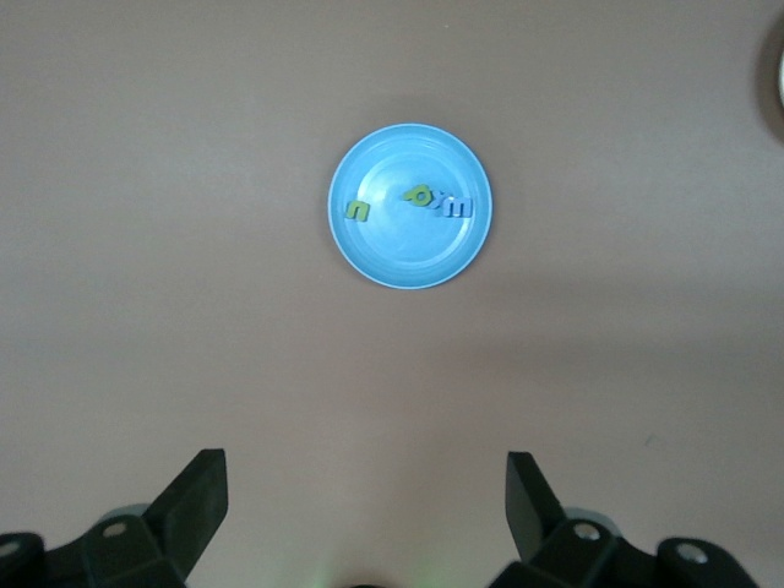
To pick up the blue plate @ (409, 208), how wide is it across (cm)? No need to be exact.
20 cm

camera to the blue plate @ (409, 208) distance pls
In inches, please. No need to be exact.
24 in

